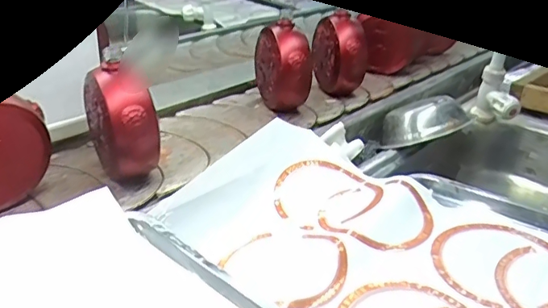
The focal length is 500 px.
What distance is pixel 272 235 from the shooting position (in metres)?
0.588

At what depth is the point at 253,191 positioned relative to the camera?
0.629 m

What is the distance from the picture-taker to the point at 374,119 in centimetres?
87.1

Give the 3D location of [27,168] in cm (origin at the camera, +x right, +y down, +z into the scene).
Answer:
(-27.3, 1.7, 55.9)

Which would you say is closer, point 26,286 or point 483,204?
point 26,286

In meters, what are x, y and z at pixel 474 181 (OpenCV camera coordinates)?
(0.384, 0.052, 0.964)

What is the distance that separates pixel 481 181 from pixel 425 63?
35.6 centimetres

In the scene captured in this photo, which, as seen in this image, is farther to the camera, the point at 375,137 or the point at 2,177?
the point at 375,137

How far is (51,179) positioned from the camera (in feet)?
2.071

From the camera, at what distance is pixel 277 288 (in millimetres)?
500

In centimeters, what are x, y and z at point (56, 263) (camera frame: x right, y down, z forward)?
(-20.1, 10.1, 46.7)

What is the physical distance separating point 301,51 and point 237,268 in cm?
38.6

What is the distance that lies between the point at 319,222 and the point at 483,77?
51.6 cm

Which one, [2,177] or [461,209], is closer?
[2,177]

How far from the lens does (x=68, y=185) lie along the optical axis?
623 millimetres

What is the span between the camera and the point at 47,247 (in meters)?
0.476

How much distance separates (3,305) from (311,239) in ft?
1.028

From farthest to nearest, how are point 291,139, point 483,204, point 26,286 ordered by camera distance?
point 291,139
point 483,204
point 26,286

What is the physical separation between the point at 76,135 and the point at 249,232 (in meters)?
0.313

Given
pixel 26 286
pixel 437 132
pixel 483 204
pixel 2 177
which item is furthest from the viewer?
pixel 437 132

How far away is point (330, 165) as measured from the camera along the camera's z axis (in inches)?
28.19

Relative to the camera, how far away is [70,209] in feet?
1.641

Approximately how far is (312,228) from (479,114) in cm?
54.7
